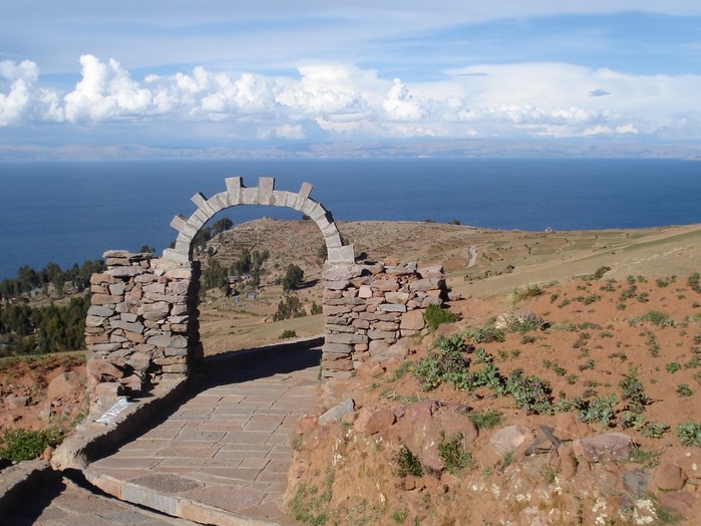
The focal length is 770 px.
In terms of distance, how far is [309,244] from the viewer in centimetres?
6329

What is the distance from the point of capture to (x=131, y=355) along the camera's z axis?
13741 mm

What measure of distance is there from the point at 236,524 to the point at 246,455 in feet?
6.80

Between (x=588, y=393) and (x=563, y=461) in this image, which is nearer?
(x=563, y=461)

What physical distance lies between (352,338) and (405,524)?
18.3ft

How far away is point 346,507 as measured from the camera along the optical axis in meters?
8.52

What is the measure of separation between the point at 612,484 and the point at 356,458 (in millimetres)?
2846

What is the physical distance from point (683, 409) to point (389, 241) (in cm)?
4580

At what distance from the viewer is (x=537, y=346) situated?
10741mm

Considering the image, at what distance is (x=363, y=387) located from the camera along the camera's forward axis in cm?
1116

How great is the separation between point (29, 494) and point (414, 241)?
45.4 meters

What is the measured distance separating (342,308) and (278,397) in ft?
6.39

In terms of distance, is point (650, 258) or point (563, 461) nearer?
point (563, 461)

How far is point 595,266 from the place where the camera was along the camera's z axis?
23431 millimetres

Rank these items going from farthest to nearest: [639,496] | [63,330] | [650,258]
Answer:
[63,330]
[650,258]
[639,496]

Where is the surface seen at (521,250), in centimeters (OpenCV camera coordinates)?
(919, -67, 4191)

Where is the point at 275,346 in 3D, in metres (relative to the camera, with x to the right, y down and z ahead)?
(-1.76, 1.96, 17.82)

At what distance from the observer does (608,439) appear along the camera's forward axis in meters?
7.56

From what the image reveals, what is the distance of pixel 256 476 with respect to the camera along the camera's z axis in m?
9.84

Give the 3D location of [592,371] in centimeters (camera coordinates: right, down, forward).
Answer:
(296, 134, 962)

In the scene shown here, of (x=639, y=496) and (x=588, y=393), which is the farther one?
(x=588, y=393)

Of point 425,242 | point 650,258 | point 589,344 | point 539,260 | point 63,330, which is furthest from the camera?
point 425,242

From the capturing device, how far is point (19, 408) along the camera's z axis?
13605 millimetres
